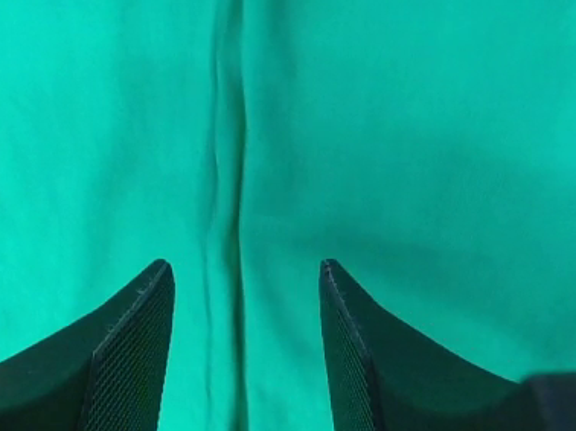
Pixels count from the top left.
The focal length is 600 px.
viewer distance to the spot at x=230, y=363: 21.1 cm
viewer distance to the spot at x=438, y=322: 17.1 cm
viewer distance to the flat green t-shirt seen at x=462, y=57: 14.2 cm
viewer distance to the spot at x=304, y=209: 17.4 cm
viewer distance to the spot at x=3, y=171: 22.1 cm
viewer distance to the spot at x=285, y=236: 18.0 cm
